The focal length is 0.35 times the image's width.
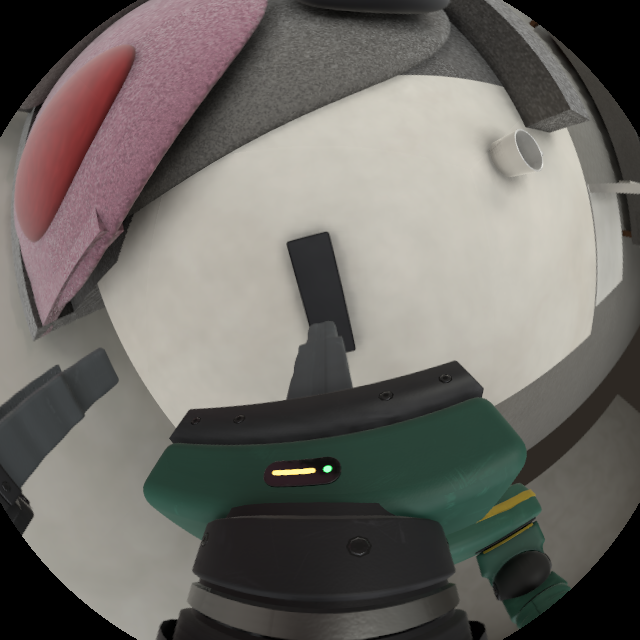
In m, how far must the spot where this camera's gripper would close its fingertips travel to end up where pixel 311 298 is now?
0.130

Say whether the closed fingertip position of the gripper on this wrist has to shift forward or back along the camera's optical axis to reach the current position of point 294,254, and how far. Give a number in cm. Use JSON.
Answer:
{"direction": "forward", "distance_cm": 10.3}

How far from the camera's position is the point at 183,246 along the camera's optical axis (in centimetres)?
30.1

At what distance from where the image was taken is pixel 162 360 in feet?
1.221

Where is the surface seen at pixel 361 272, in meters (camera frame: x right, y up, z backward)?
(0.060, 0.068, -0.311)

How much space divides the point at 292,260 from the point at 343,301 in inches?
3.55

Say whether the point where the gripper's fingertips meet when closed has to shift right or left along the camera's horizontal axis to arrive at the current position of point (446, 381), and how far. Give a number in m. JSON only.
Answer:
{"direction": "right", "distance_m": 0.037}

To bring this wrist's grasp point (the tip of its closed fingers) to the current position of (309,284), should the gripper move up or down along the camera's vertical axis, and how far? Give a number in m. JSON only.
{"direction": "up", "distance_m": 0.062}

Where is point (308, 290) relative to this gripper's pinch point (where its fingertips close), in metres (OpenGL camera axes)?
(-0.019, 0.054, -0.118)

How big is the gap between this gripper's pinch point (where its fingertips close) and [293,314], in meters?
0.157

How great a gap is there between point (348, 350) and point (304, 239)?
0.173 m

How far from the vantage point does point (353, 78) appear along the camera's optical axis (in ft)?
0.617

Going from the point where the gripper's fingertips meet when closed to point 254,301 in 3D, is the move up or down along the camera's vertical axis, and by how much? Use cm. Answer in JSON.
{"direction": "up", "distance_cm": 4.1}

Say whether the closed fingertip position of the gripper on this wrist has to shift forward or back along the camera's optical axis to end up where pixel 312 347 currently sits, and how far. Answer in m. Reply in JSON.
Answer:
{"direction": "back", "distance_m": 0.047}

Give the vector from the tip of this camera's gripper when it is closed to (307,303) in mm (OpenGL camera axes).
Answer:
(-21, 36, -124)

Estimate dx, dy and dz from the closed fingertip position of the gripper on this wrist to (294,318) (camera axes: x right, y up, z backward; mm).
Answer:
(-42, 15, -151)

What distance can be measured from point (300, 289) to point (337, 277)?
5.3cm

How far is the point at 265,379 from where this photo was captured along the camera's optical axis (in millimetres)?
374

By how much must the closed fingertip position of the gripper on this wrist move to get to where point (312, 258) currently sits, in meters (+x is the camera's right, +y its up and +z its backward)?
(-0.014, 0.095, -0.104)

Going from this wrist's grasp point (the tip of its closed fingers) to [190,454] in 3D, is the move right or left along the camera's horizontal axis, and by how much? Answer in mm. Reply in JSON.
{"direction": "left", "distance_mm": 45}
